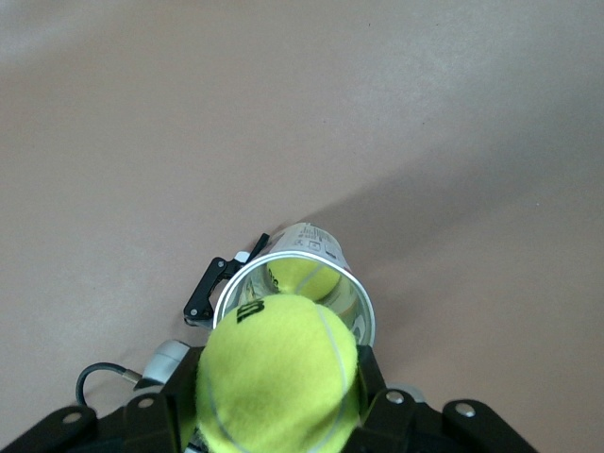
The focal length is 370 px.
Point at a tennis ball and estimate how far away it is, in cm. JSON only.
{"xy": [276, 371], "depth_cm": 11.7}
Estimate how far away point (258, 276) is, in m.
0.256
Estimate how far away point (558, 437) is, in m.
0.382
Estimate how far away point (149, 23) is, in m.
0.353
